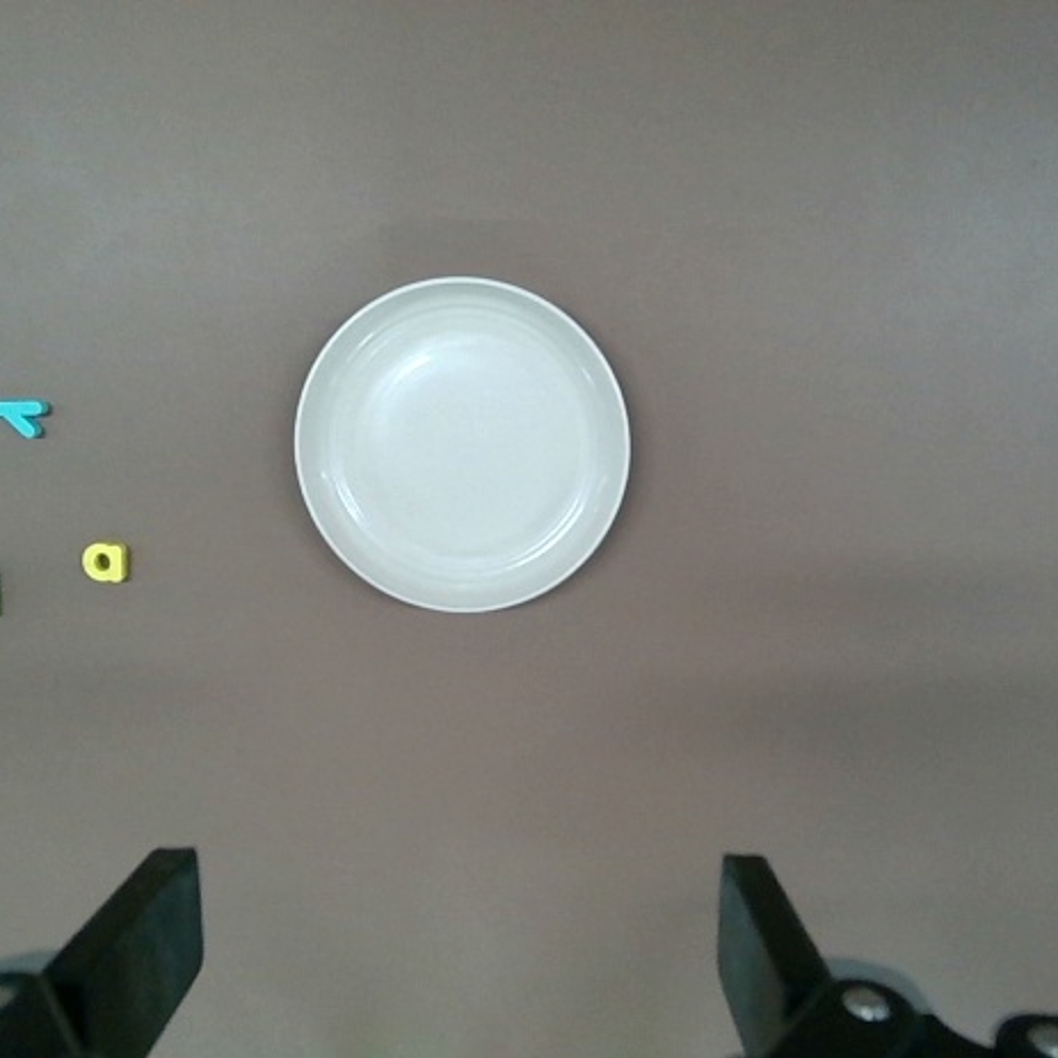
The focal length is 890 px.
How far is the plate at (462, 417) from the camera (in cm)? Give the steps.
Physical span ~ 19.9 cm
Edges: (462, 277), (462, 611)
Span in pixels = 611 - 277 = 334 px
Distance from the camera = focal length * physical span / span in pixels = 890 * 19.9 / 334 = 53.0 cm
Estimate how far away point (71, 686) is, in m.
0.58
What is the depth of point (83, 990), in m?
0.11
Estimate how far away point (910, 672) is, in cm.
57.6
